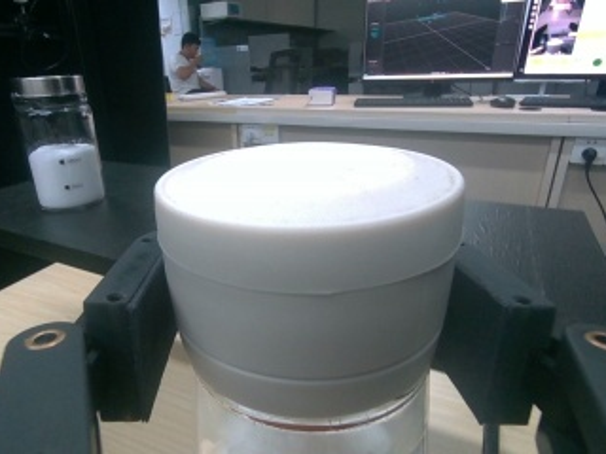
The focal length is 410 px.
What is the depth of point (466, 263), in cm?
8.2
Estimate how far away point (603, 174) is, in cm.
115.3
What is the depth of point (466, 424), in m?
0.358
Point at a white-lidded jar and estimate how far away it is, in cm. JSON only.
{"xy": [311, 284], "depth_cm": 5.9}
